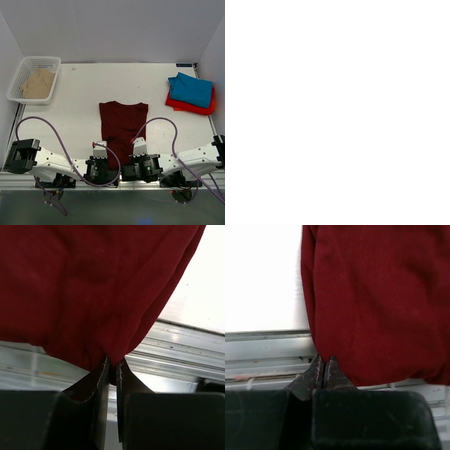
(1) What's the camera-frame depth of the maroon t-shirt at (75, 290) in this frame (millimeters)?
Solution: 168
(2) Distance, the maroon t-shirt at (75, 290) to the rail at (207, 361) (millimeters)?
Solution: 163
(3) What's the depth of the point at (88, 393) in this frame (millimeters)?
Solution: 76
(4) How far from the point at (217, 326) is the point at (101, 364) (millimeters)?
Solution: 145
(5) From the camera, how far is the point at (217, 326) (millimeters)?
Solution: 195
